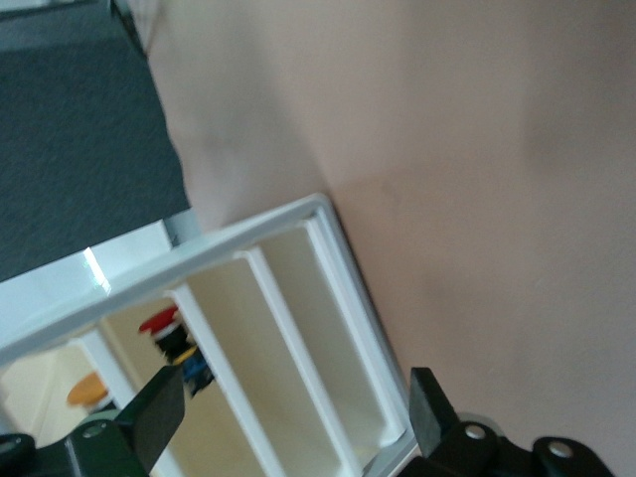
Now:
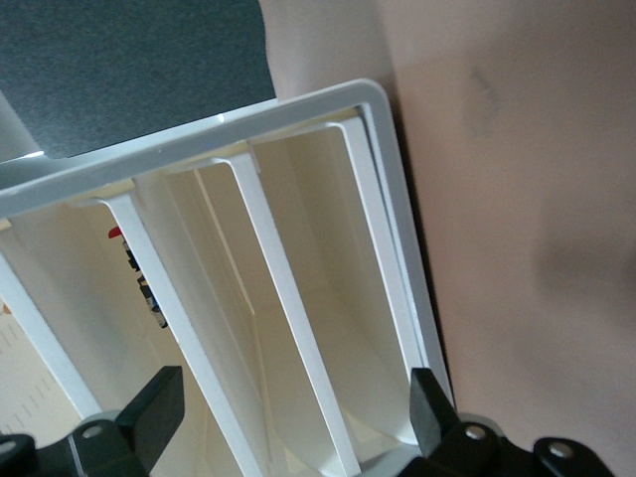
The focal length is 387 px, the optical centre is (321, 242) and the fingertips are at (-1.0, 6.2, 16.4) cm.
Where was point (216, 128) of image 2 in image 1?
[240, 234]
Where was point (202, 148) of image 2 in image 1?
[228, 247]
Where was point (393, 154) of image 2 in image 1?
[339, 235]
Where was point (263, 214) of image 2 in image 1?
[272, 284]
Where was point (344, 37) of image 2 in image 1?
[285, 170]
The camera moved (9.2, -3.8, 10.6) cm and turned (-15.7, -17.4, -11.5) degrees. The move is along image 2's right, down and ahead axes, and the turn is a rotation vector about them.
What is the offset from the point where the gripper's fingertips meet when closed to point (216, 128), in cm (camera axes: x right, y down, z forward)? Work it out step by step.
Same point in image 1: (240, 234)
Lens distortion: small
With the camera's turn undone = (240, 234) rotated by (15.7, 17.4, 11.5) degrees = (372, 121)
Parallax in x = 372 - 216 = 156 px
Pixels from centre = 372 - 321 = 51 px
Depth = (focal length × move right - pixels from centre × move ahead) / parallax = (387 × 9.2 - 51 × 10.6) / 156 = (3560.4 - 540.6) / 156 = 3019.8 / 156 = 19.4 cm
Right of the camera = (x - centre x) × depth / focal length = (216 - 321) × 19.4 / 387 = -5.3 cm
Down from the camera = (y - centre y) × depth / focal length = (128 - 242) × 19.4 / 387 = -5.7 cm
Offset = (right, down, depth) - fingertips = (-5.3, -5.7, 19.4) - (-1.0, 6.2, 16.4) = (-4.3, -11.9, 3.0) cm
Is that point where the fingertips would close? no
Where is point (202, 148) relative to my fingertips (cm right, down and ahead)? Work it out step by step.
Same point in image 1: (228, 247)
Lens distortion: small
With the camera's turn undone = (228, 247) rotated by (15.7, 17.4, 11.5) degrees = (358, 132)
Parallax in x = 358 - 202 = 156 px
Pixels from centre = 358 - 321 = 37 px
Depth = (focal length × move right - pixels from centre × move ahead) / parallax = (387 × 9.2 - 37 × 10.6) / 156 = (3560.4 - 392.2) / 156 = 3168.2 / 156 = 20.3 cm
Right of the camera = (x - centre x) × depth / focal length = (202 - 321) × 20.3 / 387 = -6.2 cm
Down from the camera = (y - centre y) × depth / focal length = (148 - 242) × 20.3 / 387 = -4.9 cm
Offset = (right, down, depth) - fingertips = (-6.2, -4.9, 20.3) - (-1.0, 6.2, 16.4) = (-5.2, -11.1, 3.9) cm
Is that point where the fingertips would close? no
